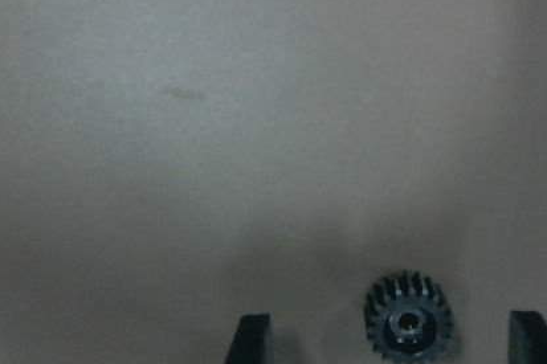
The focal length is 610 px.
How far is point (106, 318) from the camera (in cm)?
16.2
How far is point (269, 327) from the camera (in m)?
0.15
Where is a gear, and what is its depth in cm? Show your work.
Location: (407, 309)
Edge pixels: (367, 325), (450, 311)
Span in the image = √((450 − 367)² + (325 − 311)²) = 84 px
Real span ≈ 2.2 cm
Distance = focal length × real span / span in the image = 610 × 2.2 / 84 = 16.0 cm
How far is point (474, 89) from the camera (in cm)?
15.2
